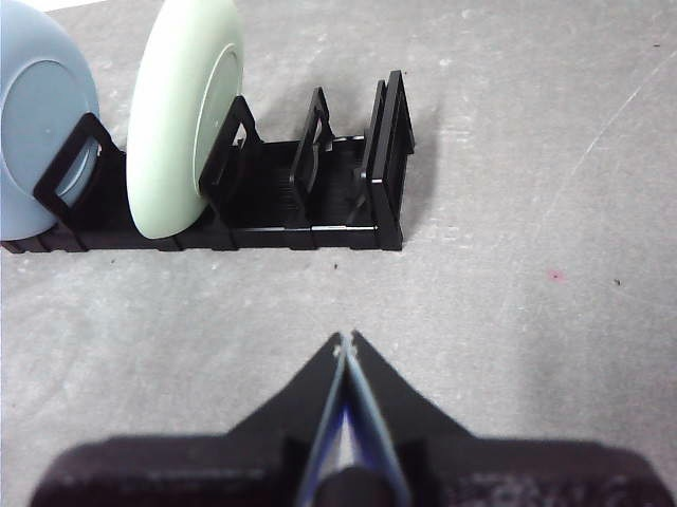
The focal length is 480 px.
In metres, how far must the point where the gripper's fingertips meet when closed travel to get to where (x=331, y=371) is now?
0.030

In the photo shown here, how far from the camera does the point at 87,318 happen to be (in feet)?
1.356

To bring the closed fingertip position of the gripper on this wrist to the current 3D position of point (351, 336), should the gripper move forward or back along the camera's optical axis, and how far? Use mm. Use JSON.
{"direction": "forward", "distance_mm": 206}

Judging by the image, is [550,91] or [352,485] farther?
[550,91]

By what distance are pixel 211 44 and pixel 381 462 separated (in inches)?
11.74

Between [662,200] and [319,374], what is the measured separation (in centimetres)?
33.4

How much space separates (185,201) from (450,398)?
22.8cm

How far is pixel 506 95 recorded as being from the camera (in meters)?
0.438

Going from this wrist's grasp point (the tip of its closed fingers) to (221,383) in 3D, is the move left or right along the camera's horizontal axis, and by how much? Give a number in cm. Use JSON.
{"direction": "left", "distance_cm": 9.0}

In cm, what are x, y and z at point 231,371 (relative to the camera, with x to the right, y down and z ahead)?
(-8.4, 8.7, 34.8)

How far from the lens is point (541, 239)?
34.5cm

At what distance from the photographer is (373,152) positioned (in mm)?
336

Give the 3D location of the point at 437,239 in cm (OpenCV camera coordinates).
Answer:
(7.0, -1.0, 36.9)

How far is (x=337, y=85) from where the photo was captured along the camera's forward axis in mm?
515

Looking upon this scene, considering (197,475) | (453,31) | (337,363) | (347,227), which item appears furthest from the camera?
(453,31)

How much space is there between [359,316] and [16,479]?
0.274m

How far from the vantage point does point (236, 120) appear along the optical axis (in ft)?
1.331

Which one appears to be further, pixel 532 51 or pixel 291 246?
pixel 532 51

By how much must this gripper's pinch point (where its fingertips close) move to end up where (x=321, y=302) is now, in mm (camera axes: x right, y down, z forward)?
(-20, 13, 229)

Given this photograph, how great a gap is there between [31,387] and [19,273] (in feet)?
0.459

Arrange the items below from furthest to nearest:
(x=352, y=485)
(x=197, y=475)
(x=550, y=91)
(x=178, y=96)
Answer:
1. (x=550, y=91)
2. (x=178, y=96)
3. (x=352, y=485)
4. (x=197, y=475)

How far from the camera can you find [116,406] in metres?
0.356

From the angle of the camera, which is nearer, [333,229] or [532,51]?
[333,229]

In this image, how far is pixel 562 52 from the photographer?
0.451 metres

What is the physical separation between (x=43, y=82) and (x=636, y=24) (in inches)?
20.90

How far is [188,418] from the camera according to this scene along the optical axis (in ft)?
1.099

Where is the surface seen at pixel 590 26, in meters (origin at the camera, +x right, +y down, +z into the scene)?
(0.235, -0.218, 0.462)
